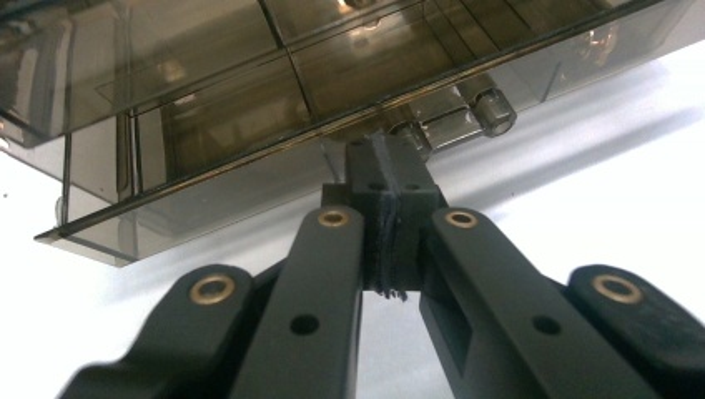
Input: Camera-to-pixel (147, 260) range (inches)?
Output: 6 inches
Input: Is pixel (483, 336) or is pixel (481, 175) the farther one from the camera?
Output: Pixel (481, 175)
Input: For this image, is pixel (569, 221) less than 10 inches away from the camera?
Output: Yes
